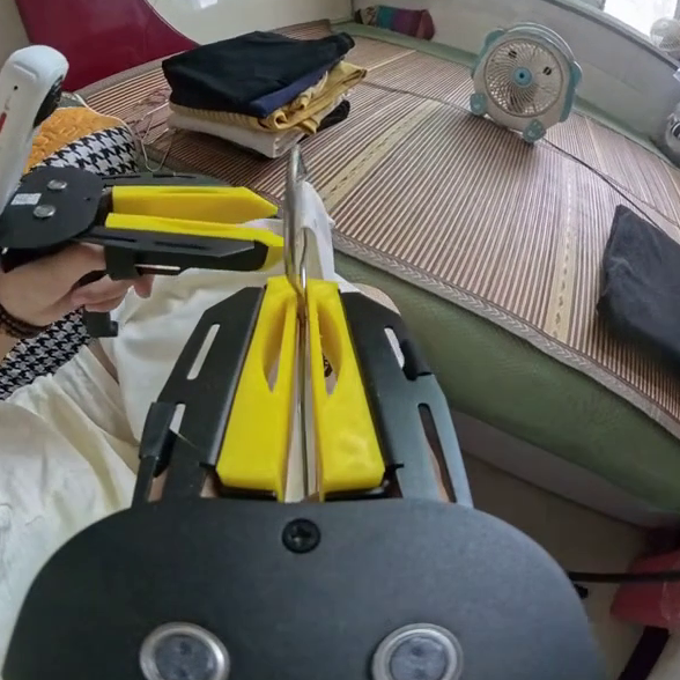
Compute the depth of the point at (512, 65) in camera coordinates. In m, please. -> 0.625 m
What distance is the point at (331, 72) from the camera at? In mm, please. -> 547 mm
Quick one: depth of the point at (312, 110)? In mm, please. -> 525 mm
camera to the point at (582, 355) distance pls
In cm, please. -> 42.5 cm
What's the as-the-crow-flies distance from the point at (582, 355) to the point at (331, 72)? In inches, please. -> 28.6 in
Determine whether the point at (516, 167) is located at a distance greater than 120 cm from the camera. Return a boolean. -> False
